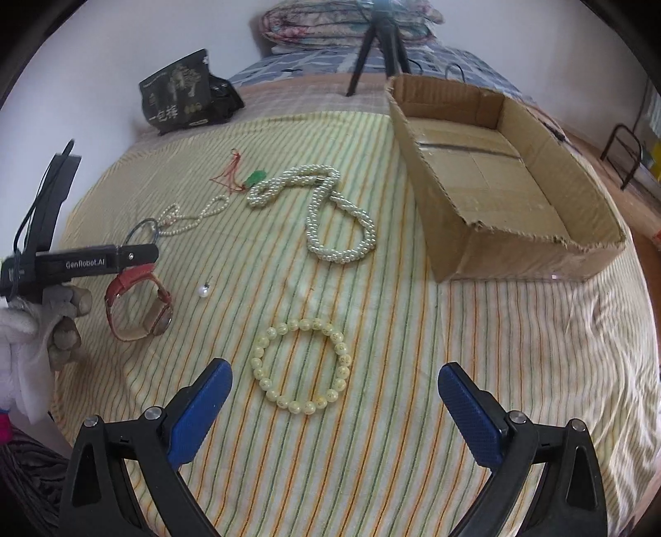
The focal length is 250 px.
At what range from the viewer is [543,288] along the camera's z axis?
5.76 inches

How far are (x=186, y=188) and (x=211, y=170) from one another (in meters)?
0.037

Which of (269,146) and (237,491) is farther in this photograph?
(269,146)

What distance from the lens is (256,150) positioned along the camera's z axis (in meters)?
0.264

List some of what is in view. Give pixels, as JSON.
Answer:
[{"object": "cream bead bracelet", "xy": [303, 366]}]

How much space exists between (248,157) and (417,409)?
298mm

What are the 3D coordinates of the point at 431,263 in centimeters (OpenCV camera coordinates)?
(6.7, -1.7, 16.4)

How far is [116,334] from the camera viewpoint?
0.450 ft

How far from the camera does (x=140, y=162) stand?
32.2 centimetres

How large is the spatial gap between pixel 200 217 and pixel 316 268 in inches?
5.39

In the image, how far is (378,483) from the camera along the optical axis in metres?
0.110

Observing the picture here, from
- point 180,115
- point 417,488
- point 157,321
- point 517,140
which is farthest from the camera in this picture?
point 180,115

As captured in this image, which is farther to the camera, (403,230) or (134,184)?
(134,184)

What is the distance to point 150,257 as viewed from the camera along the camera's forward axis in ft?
0.622

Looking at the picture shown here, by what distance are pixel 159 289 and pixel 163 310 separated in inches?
0.70

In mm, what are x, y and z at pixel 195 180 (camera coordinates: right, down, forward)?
(-165, -129, 254)

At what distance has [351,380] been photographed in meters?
0.140

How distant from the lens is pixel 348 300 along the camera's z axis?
0.163 m
